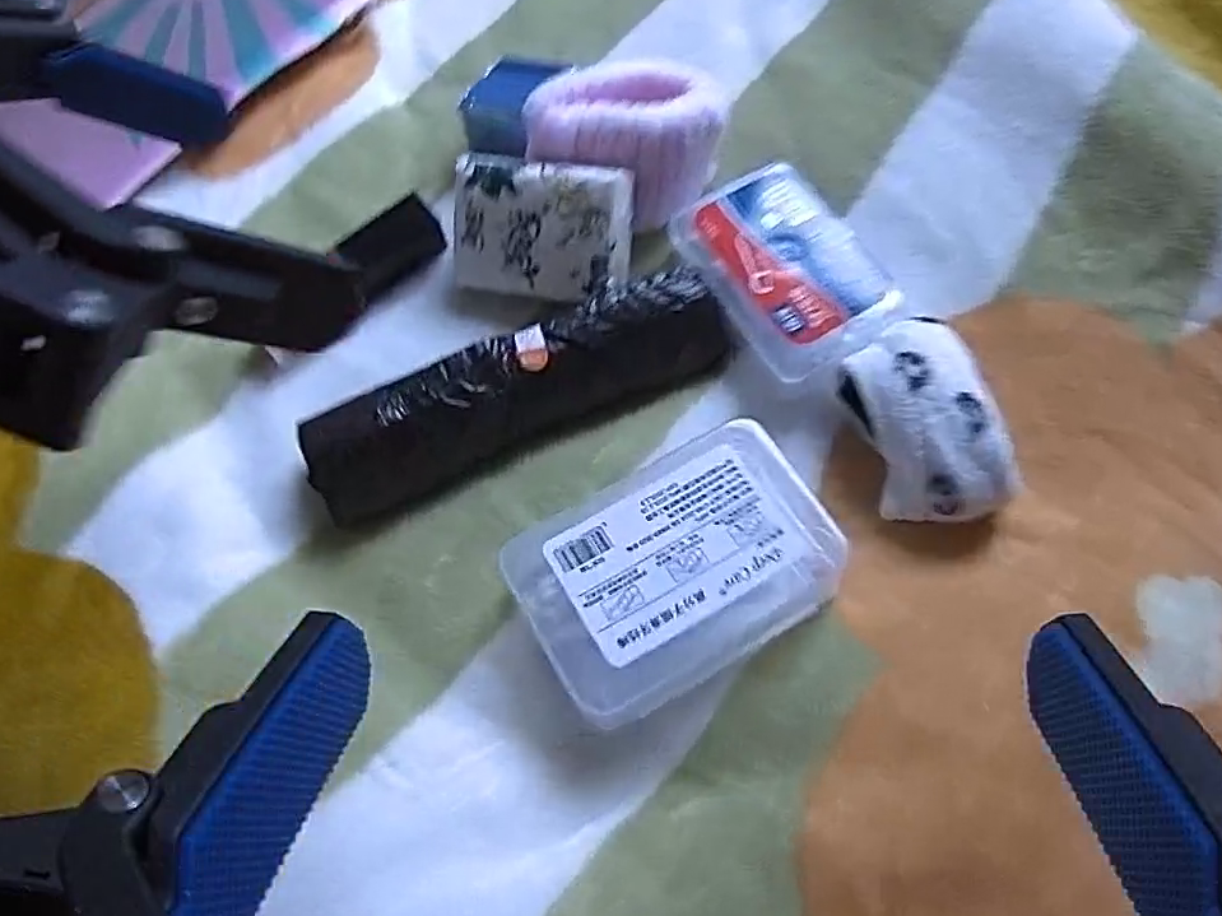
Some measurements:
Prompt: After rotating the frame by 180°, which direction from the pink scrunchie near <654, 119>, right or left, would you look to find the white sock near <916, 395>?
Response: left

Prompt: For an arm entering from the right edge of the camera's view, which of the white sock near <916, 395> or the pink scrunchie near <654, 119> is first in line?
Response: the white sock

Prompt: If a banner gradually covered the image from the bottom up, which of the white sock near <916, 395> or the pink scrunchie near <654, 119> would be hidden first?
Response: the white sock

